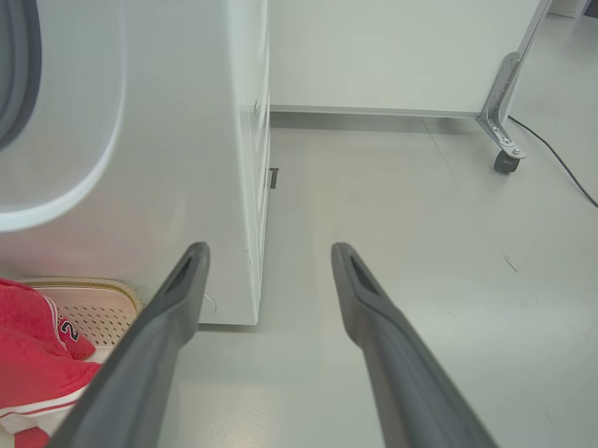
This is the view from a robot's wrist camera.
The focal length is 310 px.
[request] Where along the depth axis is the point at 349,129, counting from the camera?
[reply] around 36.0 inches
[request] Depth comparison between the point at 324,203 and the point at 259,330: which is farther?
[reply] the point at 324,203
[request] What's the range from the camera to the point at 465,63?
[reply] around 30.0 inches
